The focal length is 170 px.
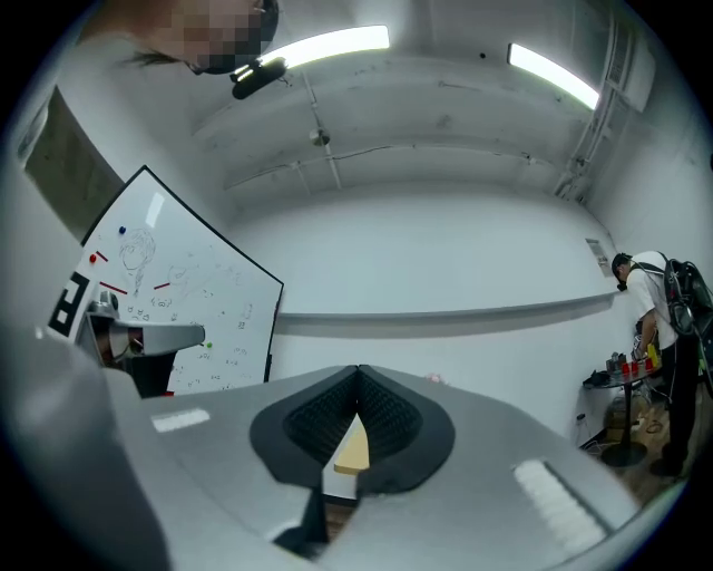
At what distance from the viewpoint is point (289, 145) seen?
1.572 metres

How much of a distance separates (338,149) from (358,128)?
324 mm

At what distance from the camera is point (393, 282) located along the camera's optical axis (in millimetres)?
1183

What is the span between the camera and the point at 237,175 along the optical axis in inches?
71.31

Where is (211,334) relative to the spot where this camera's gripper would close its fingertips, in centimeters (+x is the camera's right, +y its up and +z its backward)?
(-74.5, -21.4, -56.5)

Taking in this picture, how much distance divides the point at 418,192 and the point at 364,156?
68.8 centimetres

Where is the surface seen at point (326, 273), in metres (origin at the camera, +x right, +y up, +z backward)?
(-0.254, 0.061, -1.314)

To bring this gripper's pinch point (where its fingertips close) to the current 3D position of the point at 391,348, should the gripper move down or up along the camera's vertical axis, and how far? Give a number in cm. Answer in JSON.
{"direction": "down", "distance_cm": 41.7}

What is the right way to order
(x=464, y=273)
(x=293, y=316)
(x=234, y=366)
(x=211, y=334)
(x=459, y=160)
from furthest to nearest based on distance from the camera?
(x=459, y=160)
(x=293, y=316)
(x=464, y=273)
(x=234, y=366)
(x=211, y=334)

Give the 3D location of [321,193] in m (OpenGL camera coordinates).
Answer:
(-0.462, 1.081, -1.903)

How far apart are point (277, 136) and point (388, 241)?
1.790m

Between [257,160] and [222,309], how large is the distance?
6.677ft

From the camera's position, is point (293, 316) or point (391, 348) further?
point (293, 316)

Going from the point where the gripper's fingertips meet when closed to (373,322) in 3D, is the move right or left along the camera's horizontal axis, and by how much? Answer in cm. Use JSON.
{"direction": "right", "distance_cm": 11.7}

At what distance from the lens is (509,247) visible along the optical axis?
1.147 meters

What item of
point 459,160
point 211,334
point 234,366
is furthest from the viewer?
point 459,160

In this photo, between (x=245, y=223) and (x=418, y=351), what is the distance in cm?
245.7

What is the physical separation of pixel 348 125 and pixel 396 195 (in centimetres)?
92.6

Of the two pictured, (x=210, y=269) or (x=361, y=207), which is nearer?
(x=210, y=269)

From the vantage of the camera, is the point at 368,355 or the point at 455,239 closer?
the point at 368,355

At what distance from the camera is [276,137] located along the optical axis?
148.5 cm

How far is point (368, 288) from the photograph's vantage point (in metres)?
1.196

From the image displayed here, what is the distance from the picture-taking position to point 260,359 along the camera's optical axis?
3.109 feet

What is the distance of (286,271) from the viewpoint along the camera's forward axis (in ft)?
4.592

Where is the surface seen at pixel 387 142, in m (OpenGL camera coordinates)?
(0.292, 1.449, -1.445)

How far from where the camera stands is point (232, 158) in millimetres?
1632

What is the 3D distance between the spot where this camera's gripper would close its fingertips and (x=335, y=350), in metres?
1.174
